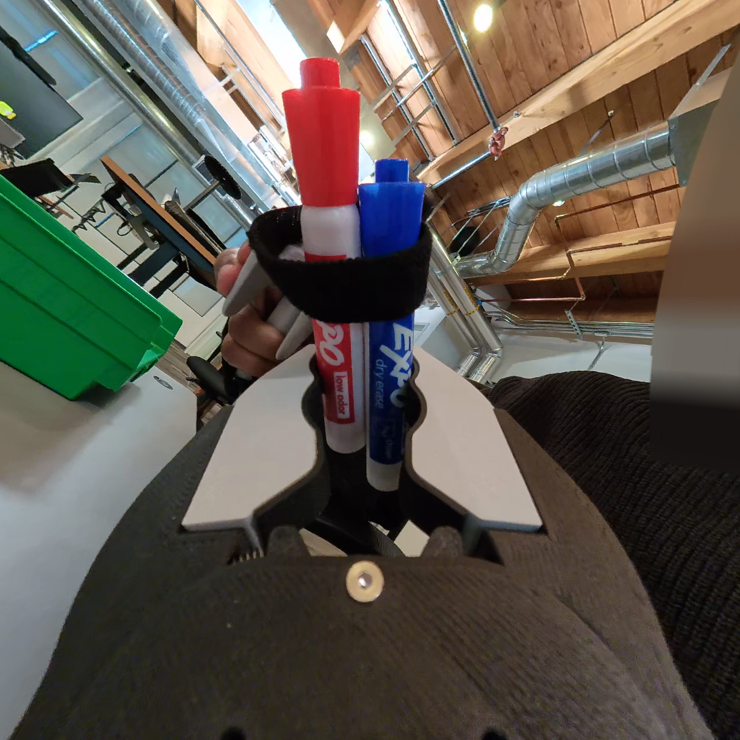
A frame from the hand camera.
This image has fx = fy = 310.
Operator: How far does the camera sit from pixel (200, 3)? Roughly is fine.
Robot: 307 centimeters
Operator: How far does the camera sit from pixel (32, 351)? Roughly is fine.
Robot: 25 centimeters
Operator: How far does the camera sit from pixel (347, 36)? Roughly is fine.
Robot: 232 centimeters
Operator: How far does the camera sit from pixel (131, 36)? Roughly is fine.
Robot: 377 centimeters
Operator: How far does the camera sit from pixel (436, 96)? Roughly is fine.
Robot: 256 centimeters
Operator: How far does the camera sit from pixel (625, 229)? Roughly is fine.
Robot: 244 centimeters
